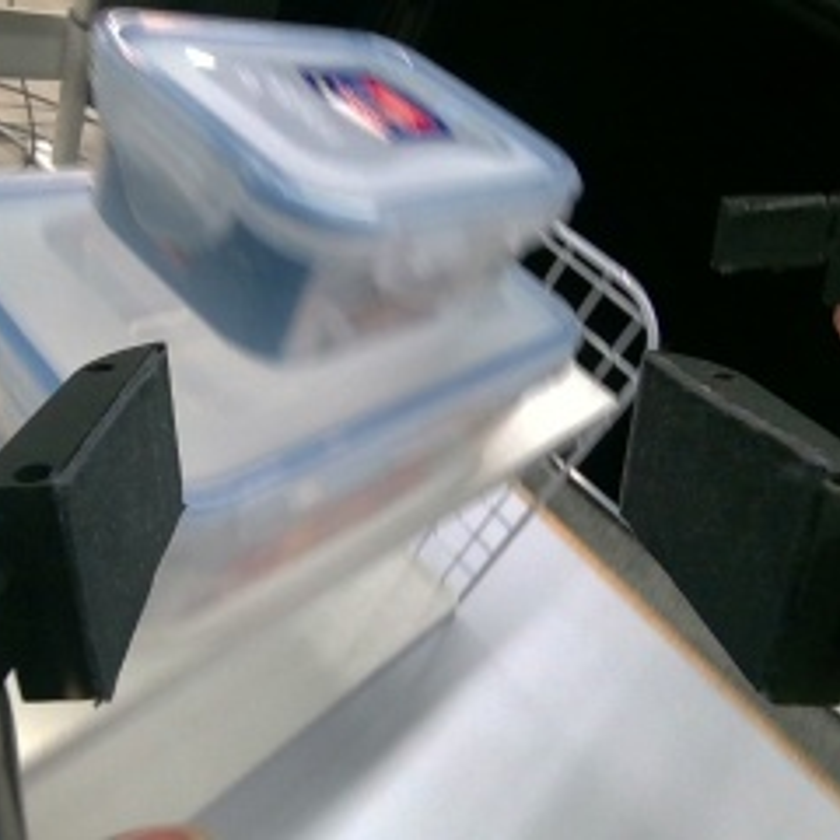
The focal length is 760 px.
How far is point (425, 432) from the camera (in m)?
0.213
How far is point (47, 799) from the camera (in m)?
0.335
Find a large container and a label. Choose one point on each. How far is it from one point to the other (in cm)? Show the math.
Large container: at (323, 183), depth ≈ 15.9 cm
Label: at (376, 106), depth ≈ 20.4 cm
Difference in the image plane ≈ 3.7 cm
Depth difference = 20.4 − 15.9 = 4.5 cm
Total distance = √(difference in the image plane² + depth difference²) = √(3.7² + 4.5²) = 5.8 cm
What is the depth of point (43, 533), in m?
0.073
